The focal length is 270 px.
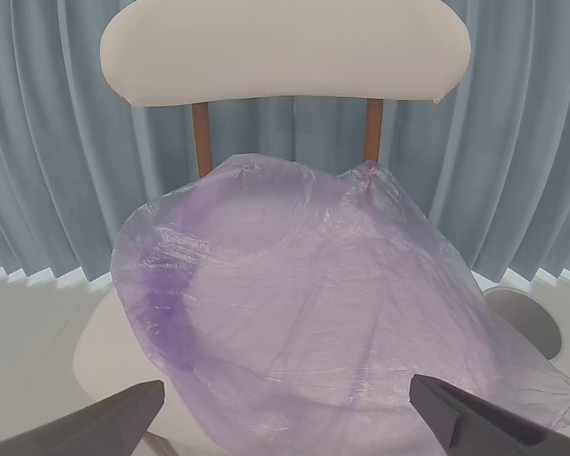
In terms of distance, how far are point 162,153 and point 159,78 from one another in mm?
343

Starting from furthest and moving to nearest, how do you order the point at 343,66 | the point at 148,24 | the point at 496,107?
the point at 496,107, the point at 343,66, the point at 148,24

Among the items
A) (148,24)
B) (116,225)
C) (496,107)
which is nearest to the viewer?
(148,24)

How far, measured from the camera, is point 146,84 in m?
0.306

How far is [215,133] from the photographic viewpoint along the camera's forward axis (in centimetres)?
59.0

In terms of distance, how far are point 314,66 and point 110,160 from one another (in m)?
0.598

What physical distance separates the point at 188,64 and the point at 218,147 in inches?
11.80

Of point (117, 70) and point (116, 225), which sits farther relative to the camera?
point (116, 225)

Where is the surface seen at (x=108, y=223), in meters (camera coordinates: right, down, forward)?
(-0.532, -0.022, 0.707)

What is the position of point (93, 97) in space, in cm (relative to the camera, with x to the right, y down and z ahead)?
(-48.9, -34.7, 55.6)

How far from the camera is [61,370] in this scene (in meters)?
0.531

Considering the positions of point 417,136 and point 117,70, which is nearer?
point 117,70

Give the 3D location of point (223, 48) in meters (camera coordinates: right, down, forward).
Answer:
(-0.080, -0.239, 0.312)

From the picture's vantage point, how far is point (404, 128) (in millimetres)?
634

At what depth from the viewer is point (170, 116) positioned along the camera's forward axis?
0.597m

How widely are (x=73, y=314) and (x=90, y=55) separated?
763 millimetres

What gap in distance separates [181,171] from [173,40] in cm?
41.4

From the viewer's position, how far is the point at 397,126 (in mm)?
633

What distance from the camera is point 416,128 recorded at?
619 millimetres

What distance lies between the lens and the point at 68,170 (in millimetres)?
642

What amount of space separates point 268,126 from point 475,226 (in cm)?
65.9

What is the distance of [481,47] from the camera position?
518 millimetres

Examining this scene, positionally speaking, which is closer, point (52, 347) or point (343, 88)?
point (343, 88)
